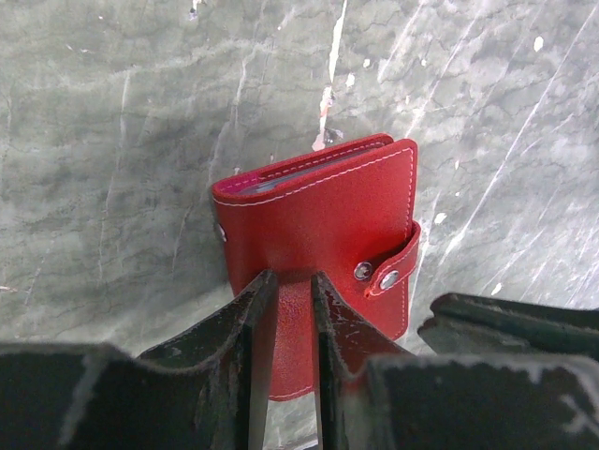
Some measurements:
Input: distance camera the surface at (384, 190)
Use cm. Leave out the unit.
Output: 15.0
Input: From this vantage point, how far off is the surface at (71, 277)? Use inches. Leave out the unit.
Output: 4.9
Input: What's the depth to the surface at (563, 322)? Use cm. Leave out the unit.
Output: 11.7
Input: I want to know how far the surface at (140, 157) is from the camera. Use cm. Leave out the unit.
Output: 12.0
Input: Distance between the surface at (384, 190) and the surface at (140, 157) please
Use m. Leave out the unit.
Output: 0.084
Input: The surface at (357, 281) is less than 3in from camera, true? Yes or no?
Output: No
